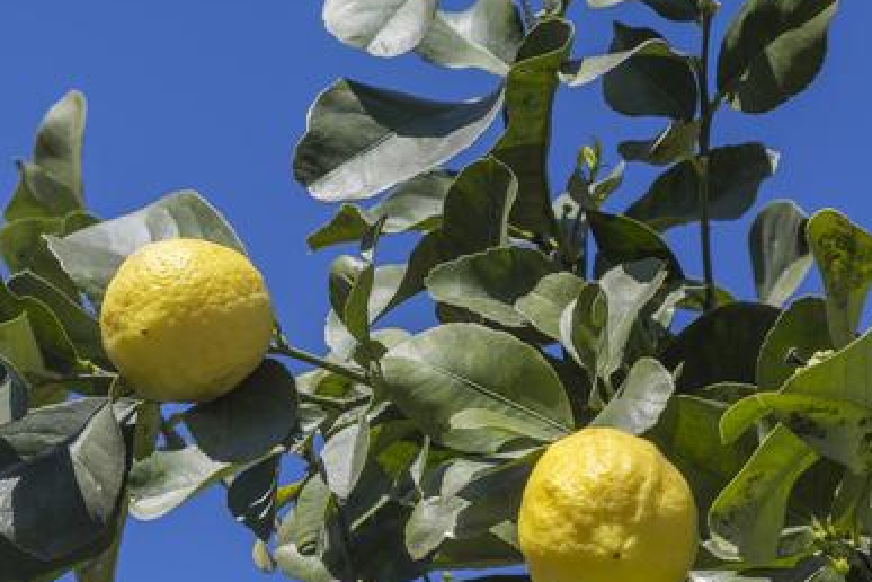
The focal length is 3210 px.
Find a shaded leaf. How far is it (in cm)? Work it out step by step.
Position in the image: (381, 138)
Edges: (294, 159), (496, 111)
Apparent size = sqrt((496 - 294)^2 + (159 - 111)^2) = 208 px
True size: about 8.1 cm
Depth = focal length * true size / apparent size = 3210 * 8.1 / 208 = 125.0 cm
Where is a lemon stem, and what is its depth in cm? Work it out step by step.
Position in the image: (318, 362)
Edges: (273, 346), (368, 380)
Apparent size = sqrt((368 - 273)^2 + (380 - 346)^2) = 101 px
True size: about 3.8 cm
Depth = focal length * true size / apparent size = 3210 * 3.8 / 101 = 120.8 cm
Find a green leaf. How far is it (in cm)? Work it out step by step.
Position in the image: (532, 122)
Edges: (526, 231), (541, 21)
Apparent size = sqrt((541 - 526)^2 + (231 - 21)^2) = 211 px
True size: about 8.2 cm
Depth = focal length * true size / apparent size = 3210 * 8.2 / 211 = 124.7 cm
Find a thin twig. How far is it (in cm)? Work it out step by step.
Position in the image: (706, 156)
Edges: (706, 7), (706, 310)
Apparent size = 310 - 7 = 303 px
True size: about 12.3 cm
Depth = focal length * true size / apparent size = 3210 * 12.3 / 303 = 130.3 cm
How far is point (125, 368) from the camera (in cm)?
116.1
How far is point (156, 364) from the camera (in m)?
1.15
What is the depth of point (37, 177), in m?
1.39
